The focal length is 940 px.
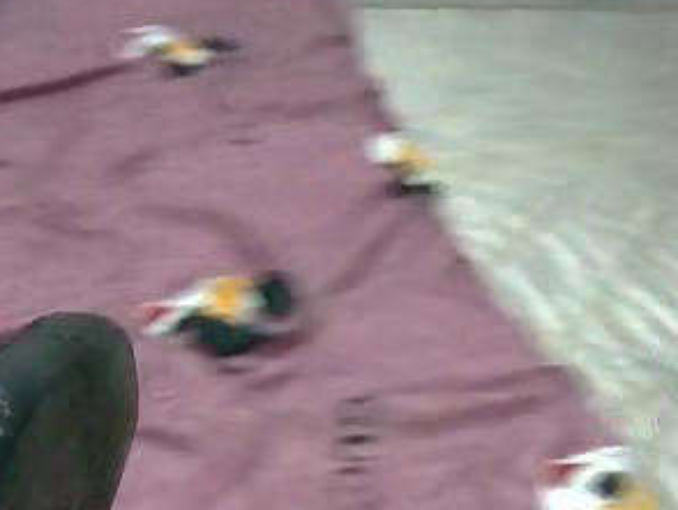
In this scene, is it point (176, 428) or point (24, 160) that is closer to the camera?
point (176, 428)

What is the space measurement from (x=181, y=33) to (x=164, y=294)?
475 mm

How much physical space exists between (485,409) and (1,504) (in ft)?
1.832

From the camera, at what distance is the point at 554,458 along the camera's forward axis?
58.2 centimetres

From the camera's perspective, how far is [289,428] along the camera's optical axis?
58.7 centimetres

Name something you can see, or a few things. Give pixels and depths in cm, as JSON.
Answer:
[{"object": "blanket", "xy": [252, 448], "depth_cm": 57.1}]

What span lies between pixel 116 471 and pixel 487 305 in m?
0.627

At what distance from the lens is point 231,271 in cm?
72.2

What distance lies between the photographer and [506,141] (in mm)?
1020

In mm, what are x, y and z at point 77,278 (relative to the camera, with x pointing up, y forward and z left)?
(-18, 715, 197)

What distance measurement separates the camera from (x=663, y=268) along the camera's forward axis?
2.702 feet

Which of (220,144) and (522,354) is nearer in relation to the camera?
(522,354)

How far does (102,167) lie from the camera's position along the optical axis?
0.845 meters

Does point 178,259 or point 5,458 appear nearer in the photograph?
point 5,458

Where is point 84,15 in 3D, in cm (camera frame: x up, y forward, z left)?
(26.1, 104.9, 27.8)

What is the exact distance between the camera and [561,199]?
917mm

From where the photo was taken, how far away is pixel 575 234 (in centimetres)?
86.4

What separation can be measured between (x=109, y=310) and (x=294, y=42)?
1.716 ft
